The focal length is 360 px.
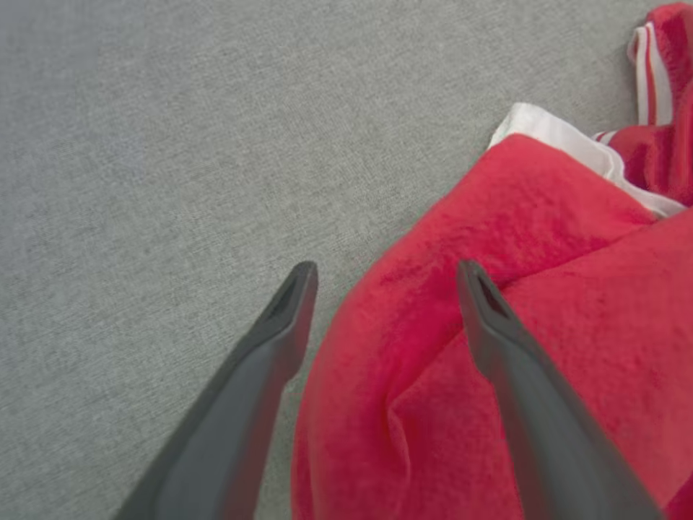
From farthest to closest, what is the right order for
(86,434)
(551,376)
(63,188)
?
(63,188), (86,434), (551,376)

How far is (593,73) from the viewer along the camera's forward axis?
0.169 metres

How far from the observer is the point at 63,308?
0.491 ft

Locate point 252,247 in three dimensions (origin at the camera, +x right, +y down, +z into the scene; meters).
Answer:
(-0.040, -0.006, 0.152)

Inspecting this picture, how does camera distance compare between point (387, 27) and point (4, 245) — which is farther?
point (387, 27)

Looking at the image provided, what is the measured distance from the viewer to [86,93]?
17.4cm

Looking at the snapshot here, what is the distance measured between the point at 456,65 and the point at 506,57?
0.028 metres

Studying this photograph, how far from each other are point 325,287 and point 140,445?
91mm

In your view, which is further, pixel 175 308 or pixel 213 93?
pixel 213 93

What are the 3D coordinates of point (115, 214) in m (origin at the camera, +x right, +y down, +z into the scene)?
(-0.100, -0.020, 0.158)

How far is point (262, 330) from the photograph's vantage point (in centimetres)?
8.1

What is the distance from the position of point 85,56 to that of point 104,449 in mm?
186

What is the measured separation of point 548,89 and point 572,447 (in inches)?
6.90

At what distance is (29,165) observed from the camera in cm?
16.6

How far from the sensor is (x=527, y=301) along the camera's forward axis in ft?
0.345

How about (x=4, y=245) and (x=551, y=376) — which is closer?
(x=551, y=376)

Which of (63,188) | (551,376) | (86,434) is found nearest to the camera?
(551,376)

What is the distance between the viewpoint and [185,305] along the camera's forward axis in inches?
5.83

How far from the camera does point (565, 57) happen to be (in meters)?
0.171

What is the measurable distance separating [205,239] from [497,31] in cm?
18.1

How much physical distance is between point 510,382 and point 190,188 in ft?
0.484

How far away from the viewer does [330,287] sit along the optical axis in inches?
5.82

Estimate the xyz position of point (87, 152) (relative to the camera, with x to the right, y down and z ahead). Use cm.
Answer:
(-11.9, -5.0, 16.6)
